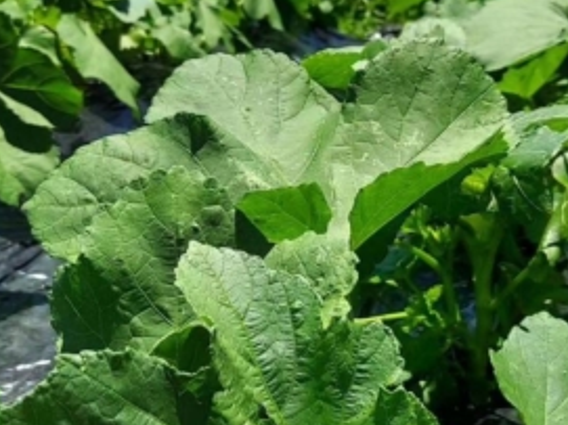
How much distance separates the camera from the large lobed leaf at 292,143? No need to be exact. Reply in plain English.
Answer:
It's about 117 centimetres away.
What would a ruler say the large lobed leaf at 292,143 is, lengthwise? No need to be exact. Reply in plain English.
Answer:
around 33 centimetres
